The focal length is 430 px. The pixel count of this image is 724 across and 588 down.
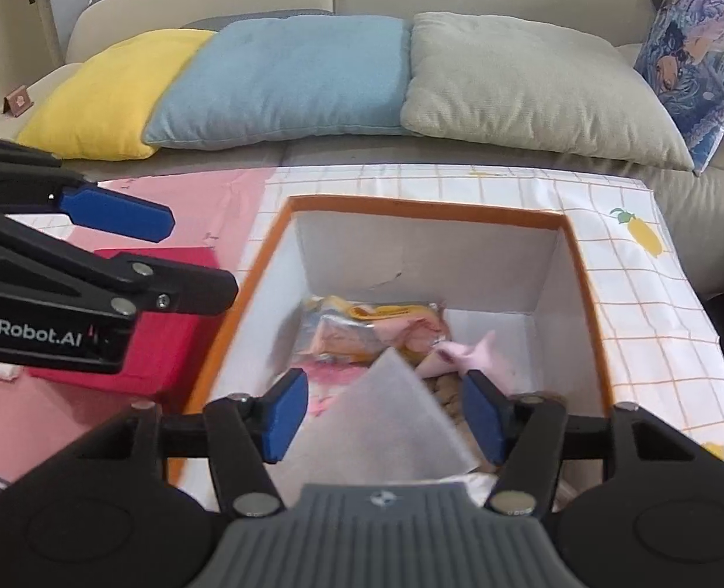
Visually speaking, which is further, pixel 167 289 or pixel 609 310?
pixel 609 310

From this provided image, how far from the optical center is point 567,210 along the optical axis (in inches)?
19.08

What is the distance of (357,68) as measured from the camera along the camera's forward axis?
0.604 metres

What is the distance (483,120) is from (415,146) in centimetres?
11.2

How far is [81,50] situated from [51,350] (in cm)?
164.3

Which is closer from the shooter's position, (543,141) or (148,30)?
(543,141)

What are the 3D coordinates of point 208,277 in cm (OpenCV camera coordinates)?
(-5.6, -0.6, 15.5)

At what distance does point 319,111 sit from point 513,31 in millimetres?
404

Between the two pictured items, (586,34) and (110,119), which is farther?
(586,34)

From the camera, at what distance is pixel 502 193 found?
508 mm

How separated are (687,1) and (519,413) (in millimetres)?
951

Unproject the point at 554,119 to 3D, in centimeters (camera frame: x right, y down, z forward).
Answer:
(26.2, -23.8, 52.6)

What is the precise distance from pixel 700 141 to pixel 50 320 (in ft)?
2.814

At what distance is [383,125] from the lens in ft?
1.964

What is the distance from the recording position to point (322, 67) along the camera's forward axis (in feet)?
1.976

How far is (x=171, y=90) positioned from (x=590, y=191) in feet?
2.204

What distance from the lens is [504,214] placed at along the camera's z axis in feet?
1.016

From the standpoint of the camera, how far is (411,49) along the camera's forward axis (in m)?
0.658

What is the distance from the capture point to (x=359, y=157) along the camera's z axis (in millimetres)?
624

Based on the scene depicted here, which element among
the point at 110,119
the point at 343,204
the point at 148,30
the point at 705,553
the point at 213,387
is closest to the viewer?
the point at 705,553

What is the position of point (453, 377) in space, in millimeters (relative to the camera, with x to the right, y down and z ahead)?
(57, 53, 268)

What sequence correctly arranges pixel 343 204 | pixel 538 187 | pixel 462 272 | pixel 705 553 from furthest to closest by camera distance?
pixel 538 187 → pixel 462 272 → pixel 343 204 → pixel 705 553

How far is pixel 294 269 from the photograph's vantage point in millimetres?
362
